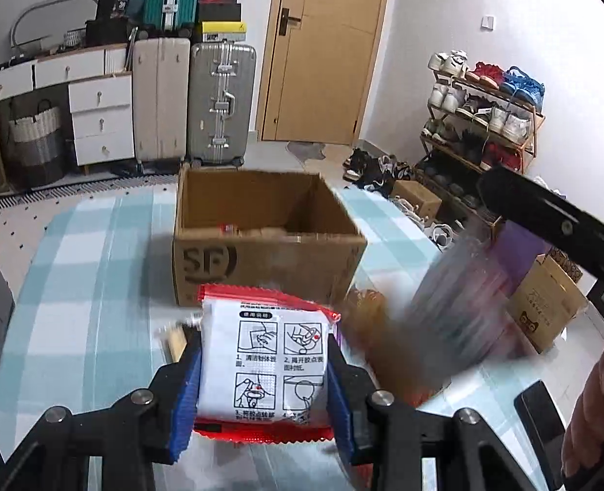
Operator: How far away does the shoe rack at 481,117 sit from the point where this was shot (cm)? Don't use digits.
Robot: One hundred fifty-four centimetres.
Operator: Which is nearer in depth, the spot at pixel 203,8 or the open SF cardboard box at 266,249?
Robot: The open SF cardboard box at 266,249.
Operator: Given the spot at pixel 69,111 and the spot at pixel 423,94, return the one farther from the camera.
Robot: The spot at pixel 423,94.
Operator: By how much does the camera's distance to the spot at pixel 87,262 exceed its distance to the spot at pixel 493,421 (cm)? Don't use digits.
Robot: Eight centimetres.
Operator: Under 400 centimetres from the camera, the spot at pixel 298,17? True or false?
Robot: True.
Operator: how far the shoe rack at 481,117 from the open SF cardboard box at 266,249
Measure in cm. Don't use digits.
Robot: One hundred eighty-nine centimetres.
